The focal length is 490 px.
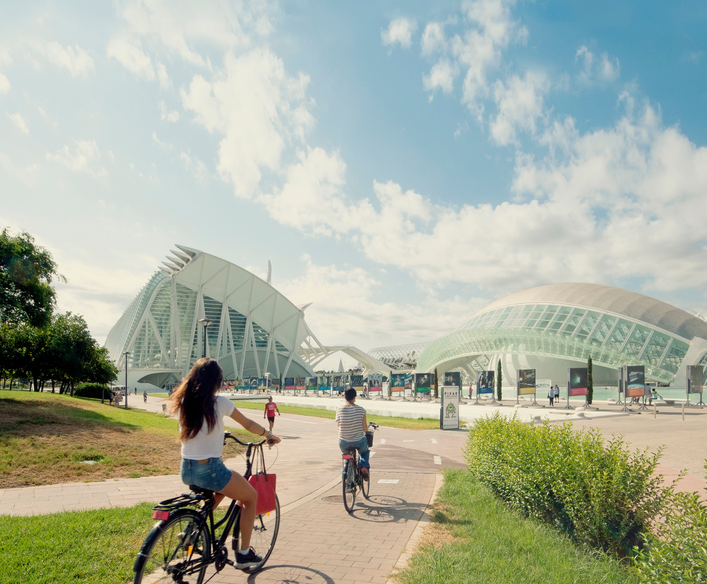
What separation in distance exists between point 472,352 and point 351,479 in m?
53.2

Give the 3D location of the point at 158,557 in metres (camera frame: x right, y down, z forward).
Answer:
(-1.41, 1.92, 3.53)

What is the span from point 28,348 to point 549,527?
46.5m

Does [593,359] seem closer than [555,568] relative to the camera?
No

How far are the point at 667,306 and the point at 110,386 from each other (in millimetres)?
67123

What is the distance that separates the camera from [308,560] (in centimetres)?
513

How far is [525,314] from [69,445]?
50725mm

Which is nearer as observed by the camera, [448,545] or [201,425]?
[201,425]

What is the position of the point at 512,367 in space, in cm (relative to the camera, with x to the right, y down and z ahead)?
(1792, 863, 5574)

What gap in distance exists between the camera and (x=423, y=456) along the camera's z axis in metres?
13.5

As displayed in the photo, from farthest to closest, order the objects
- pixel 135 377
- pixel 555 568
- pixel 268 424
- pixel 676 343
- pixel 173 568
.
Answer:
pixel 135 377
pixel 676 343
pixel 268 424
pixel 555 568
pixel 173 568

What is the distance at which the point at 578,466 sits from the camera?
18.7 ft

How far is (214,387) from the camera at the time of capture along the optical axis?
13.3 feet

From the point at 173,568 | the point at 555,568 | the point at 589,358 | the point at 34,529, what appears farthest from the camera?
the point at 589,358

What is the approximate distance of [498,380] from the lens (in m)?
41.2

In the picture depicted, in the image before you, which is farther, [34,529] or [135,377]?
[135,377]

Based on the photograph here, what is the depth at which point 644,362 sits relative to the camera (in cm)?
4611

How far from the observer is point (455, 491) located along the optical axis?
8323mm

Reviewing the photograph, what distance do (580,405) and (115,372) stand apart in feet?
156

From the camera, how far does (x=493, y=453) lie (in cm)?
788

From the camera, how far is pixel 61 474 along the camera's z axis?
30.5ft

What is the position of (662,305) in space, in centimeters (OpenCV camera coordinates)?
(3614, 162, 5813)

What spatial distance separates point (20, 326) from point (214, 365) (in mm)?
46297
